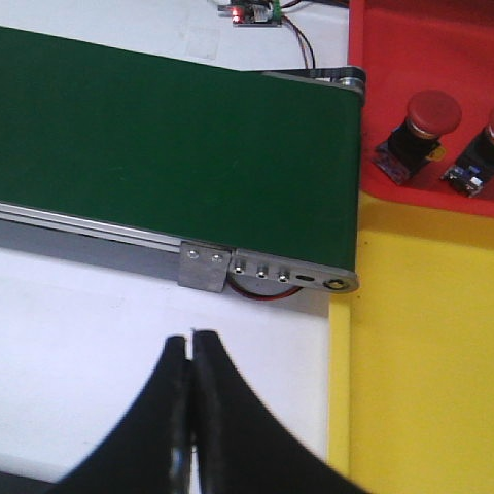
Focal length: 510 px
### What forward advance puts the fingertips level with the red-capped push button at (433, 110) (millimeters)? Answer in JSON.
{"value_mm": 274}

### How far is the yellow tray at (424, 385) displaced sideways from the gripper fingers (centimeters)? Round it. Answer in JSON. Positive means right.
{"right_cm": 16}

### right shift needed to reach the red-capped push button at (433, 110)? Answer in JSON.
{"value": true}

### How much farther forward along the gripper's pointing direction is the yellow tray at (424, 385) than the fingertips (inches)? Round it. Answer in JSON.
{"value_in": 8}

